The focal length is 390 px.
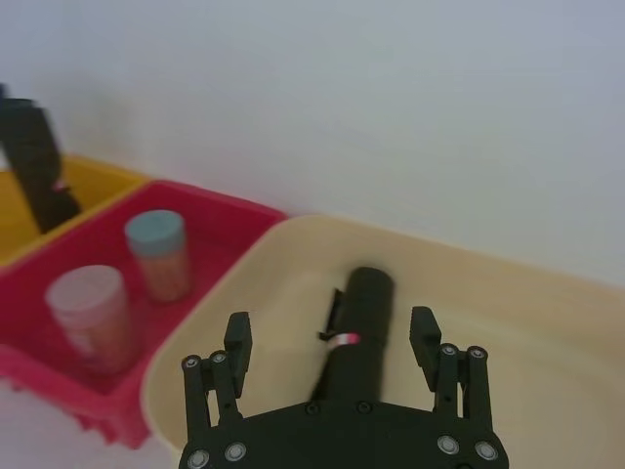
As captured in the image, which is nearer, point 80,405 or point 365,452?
point 365,452

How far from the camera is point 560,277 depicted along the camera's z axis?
27.3 cm

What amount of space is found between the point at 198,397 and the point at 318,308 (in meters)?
0.206

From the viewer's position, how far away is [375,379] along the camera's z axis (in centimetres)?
26.2

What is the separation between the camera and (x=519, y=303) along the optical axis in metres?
0.290

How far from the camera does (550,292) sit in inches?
11.02

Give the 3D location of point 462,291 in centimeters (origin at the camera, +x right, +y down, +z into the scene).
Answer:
(12.1, 4.5, 30.2)

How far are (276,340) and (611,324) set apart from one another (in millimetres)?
240

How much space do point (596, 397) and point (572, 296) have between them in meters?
0.070

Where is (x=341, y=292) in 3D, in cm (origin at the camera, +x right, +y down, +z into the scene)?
(2.9, 5.2, 34.5)

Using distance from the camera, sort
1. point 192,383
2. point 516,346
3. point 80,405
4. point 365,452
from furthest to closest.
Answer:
point 516,346 > point 80,405 > point 192,383 > point 365,452

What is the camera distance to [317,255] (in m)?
0.344

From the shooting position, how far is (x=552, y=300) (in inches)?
11.01

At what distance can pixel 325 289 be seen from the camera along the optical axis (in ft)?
1.129

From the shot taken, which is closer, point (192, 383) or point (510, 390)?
point (192, 383)

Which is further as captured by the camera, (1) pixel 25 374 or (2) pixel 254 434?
(1) pixel 25 374

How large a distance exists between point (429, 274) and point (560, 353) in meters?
0.111

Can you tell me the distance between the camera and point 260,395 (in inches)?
10.89

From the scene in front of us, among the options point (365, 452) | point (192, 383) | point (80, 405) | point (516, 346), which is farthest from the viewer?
point (516, 346)

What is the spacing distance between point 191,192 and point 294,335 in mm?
189

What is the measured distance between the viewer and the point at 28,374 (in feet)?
0.758

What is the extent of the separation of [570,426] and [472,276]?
4.49 inches

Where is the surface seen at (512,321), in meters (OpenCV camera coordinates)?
(0.157, 0.067, 0.295)
